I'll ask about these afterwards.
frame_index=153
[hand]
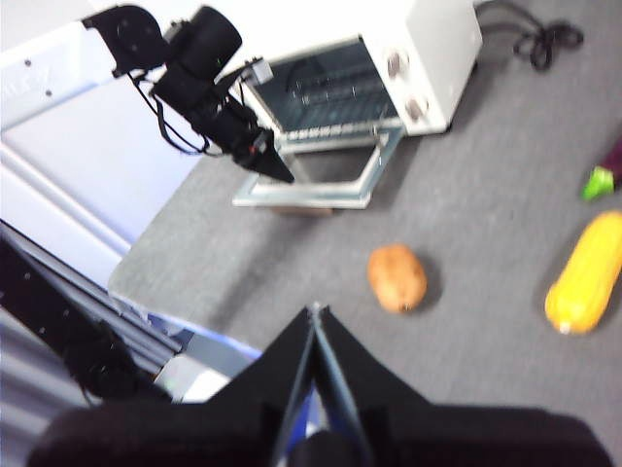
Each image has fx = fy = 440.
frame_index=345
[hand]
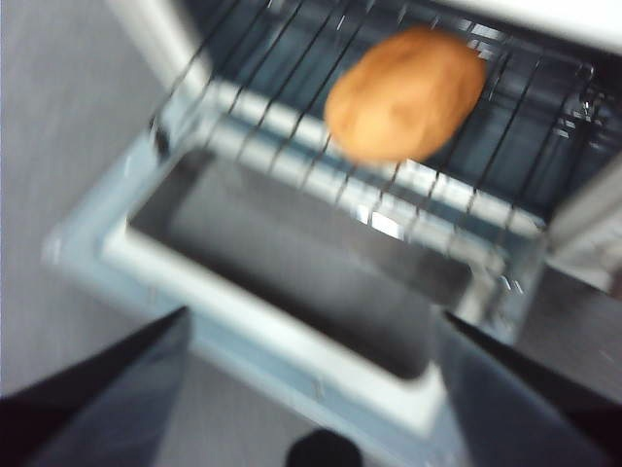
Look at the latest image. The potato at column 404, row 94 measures 0.08 metres across.
